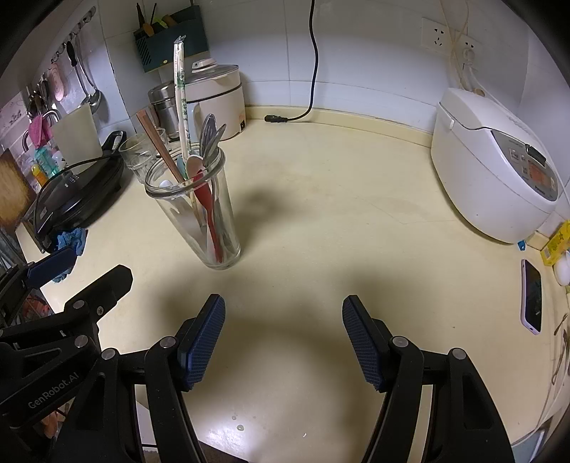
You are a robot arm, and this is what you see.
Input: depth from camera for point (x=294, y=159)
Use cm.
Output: 43.9 centimeters
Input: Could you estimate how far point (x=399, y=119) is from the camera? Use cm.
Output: 45.9 centimeters
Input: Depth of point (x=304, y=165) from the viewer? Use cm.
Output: 42.3 centimeters
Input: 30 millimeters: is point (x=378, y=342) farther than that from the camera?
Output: Yes
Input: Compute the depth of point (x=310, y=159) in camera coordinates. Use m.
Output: 0.437 meters
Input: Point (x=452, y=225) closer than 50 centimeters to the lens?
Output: Yes
